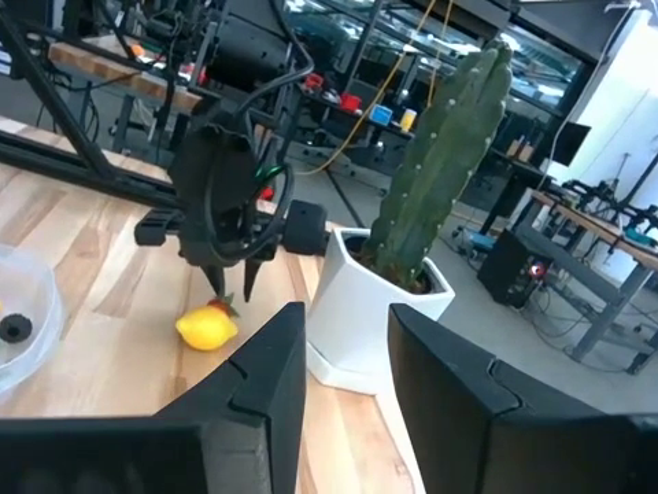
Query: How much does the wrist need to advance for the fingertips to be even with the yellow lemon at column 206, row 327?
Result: 28.1 cm.
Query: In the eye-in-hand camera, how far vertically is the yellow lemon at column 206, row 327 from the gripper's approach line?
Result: I'd say 17.0 cm down.
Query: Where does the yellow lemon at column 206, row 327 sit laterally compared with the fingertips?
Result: 11.7 cm to the left, more or less.
